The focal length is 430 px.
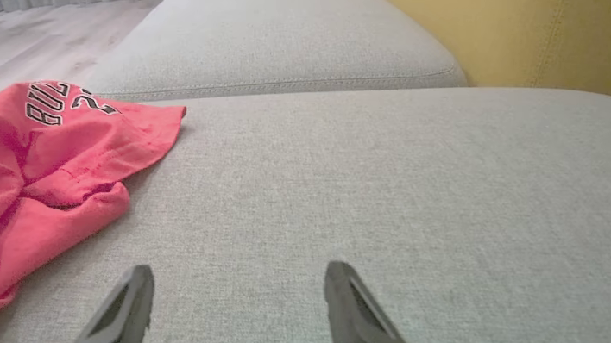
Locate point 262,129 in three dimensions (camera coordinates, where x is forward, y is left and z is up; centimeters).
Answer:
(32.9, 3.3, 3.1)

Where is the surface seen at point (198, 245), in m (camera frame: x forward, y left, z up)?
(0.208, 0.054, -0.037)

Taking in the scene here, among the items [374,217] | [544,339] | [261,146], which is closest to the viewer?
[544,339]

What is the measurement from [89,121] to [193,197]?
0.080m

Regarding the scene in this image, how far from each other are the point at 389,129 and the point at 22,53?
245.6 cm

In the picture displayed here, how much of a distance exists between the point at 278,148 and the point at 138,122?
0.355ft

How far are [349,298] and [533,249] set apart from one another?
16.2 cm

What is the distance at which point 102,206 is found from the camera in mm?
208

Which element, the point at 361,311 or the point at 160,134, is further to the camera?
the point at 160,134

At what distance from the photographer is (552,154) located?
311 millimetres

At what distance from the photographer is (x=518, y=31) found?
1.927 feet

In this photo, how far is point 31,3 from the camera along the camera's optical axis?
11.013 feet

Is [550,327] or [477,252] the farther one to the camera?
[477,252]

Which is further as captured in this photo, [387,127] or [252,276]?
[387,127]

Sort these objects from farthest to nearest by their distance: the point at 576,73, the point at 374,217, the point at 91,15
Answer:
the point at 91,15 > the point at 576,73 > the point at 374,217

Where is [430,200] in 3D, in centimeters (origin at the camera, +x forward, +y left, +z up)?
(25.1, -6.8, -1.7)

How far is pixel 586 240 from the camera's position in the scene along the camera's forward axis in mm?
229

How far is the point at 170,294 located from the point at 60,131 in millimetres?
133

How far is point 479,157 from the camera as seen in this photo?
302 millimetres

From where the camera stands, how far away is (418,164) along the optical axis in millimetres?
289

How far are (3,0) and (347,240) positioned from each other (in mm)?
4215

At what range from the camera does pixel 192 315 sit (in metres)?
0.171

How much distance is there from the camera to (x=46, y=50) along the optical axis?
215.4 centimetres
